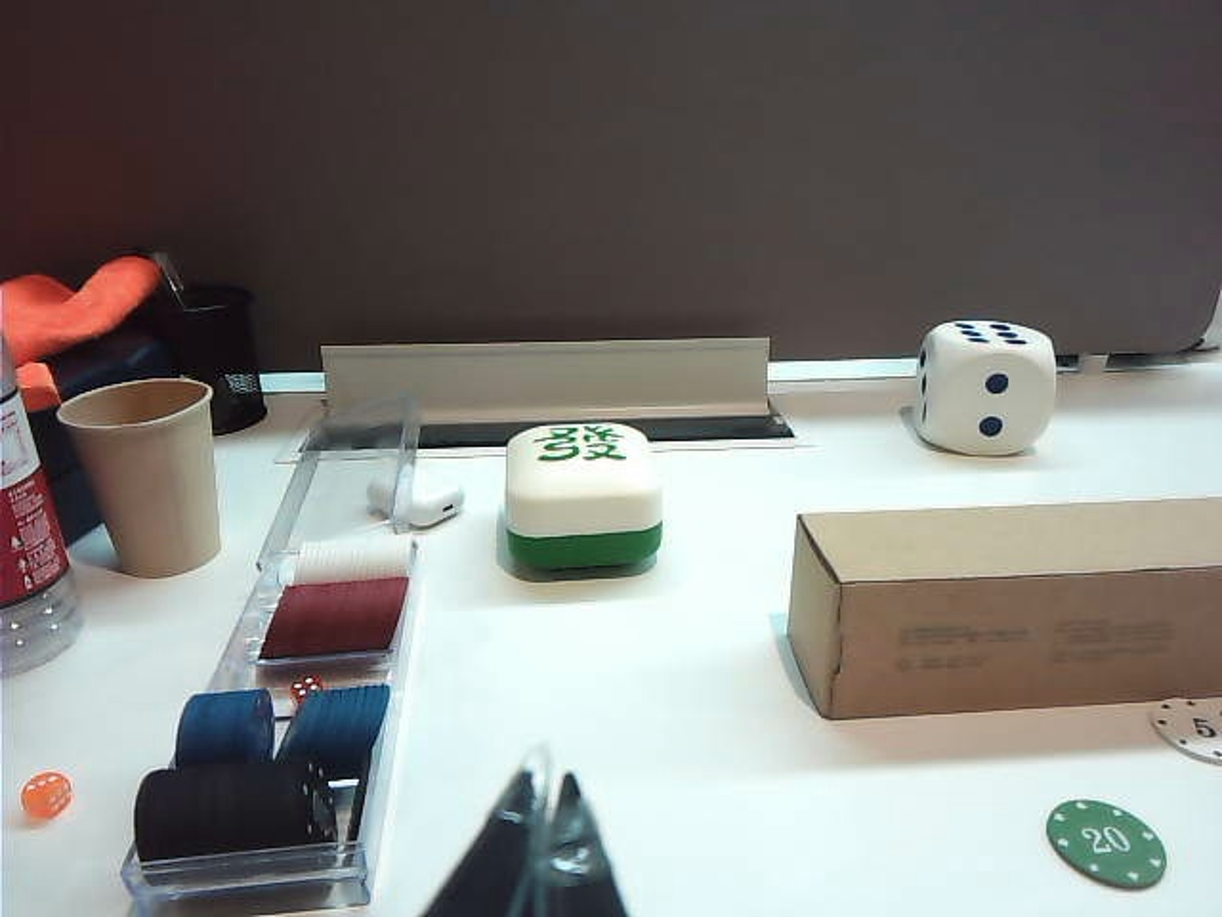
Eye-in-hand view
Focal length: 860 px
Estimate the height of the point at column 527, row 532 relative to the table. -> Its height is 31 mm.
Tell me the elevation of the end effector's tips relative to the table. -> I'd estimate 176 mm.
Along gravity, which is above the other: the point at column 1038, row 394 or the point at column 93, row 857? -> It's the point at column 1038, row 394.
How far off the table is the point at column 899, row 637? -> Its height is 39 mm.
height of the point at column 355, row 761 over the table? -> Its height is 29 mm.
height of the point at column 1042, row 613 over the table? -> It's 47 mm up.
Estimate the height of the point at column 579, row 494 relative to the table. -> It's 51 mm up.
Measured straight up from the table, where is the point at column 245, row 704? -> It's 41 mm up.
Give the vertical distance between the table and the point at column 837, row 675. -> Its height is 22 mm.
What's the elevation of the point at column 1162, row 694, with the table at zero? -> It's 0 mm up.
